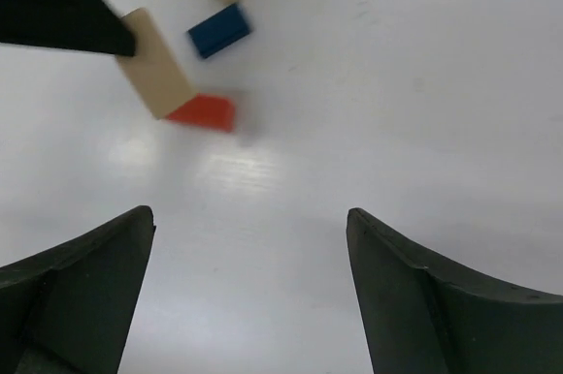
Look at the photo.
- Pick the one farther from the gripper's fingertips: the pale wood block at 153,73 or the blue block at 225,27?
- The blue block.
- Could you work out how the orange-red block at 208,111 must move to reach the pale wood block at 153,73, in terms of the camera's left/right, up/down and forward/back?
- 14mm to the left, 4mm up, 127mm back.
